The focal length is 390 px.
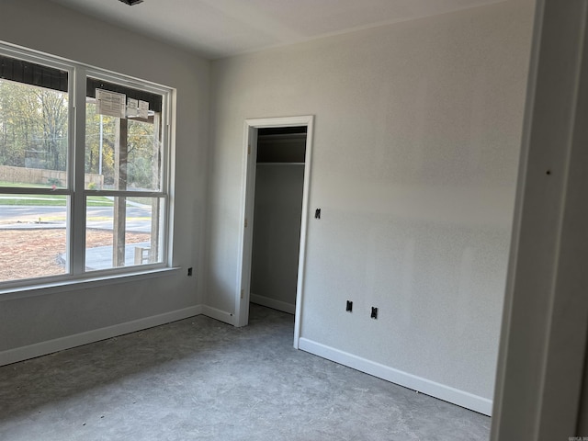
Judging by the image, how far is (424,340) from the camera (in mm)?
3057

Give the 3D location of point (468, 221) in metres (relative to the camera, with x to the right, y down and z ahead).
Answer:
(1.27, 0.01, 2.84)

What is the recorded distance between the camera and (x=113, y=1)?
9.84 ft

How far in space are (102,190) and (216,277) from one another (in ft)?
5.06

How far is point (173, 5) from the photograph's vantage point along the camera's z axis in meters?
3.00

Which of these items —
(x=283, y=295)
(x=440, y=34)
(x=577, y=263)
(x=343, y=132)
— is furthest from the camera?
(x=283, y=295)

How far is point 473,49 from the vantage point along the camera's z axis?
9.04ft

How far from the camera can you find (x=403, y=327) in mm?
3148

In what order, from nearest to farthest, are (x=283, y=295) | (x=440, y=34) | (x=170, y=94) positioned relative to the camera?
1. (x=440, y=34)
2. (x=170, y=94)
3. (x=283, y=295)

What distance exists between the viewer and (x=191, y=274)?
14.6 feet

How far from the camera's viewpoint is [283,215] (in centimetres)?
488

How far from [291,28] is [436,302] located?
256 centimetres

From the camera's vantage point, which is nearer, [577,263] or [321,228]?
[577,263]

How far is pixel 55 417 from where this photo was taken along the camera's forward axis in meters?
2.47

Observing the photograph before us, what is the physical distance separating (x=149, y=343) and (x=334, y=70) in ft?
9.96

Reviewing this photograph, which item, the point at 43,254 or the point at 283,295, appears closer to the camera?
the point at 43,254

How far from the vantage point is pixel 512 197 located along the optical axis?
2.67 metres

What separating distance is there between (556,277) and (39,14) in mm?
3817

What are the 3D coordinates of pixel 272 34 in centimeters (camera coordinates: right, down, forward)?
(-19, -167, 350)

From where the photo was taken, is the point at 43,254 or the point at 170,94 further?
the point at 170,94

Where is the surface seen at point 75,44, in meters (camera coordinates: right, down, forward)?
(-1.82, -1.47, 3.25)

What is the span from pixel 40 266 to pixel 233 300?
1.85m

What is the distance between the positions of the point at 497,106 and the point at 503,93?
3.5 inches
